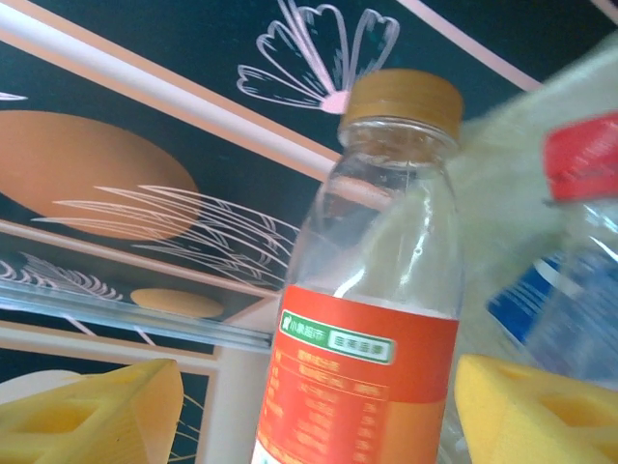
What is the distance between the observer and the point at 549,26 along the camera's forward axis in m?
0.226

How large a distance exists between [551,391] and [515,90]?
0.258m

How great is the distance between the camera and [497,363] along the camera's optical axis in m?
0.082

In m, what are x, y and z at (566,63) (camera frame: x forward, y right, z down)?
(0.246, 0.168, -0.113)

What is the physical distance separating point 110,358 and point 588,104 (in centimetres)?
83.1

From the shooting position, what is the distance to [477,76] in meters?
0.259

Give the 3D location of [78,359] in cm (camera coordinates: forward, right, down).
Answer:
(70.9, -43.2, 23.1)

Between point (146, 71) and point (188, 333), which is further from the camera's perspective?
point (188, 333)

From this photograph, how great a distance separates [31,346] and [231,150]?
611 millimetres

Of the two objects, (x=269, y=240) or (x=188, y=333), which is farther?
(x=188, y=333)

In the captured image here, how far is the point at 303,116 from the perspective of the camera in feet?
0.981

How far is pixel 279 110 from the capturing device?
29.5 cm

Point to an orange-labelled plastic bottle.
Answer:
(372,367)

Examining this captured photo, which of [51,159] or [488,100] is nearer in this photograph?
[488,100]

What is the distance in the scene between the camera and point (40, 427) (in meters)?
0.067

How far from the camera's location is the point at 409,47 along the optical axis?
24.3 cm

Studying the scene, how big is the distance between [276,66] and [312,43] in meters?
0.030

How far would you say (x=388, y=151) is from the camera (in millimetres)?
120
